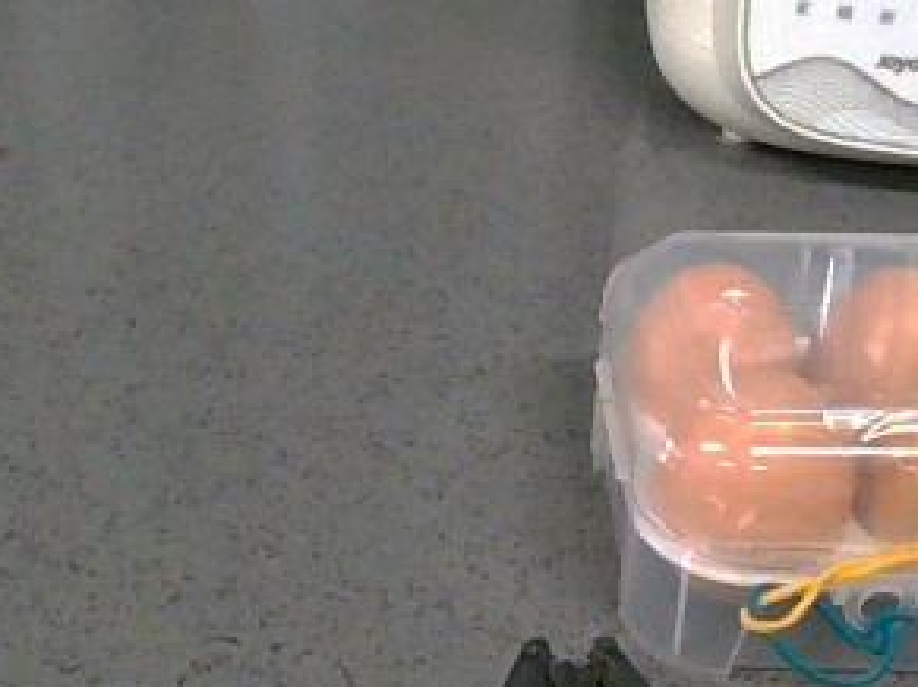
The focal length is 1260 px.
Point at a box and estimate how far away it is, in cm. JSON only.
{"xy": [840, 411], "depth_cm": 25.4}
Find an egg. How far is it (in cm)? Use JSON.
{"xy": [714, 323], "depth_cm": 28.7}
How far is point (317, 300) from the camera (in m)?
0.40
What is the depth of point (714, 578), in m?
0.26
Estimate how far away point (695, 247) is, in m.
0.31
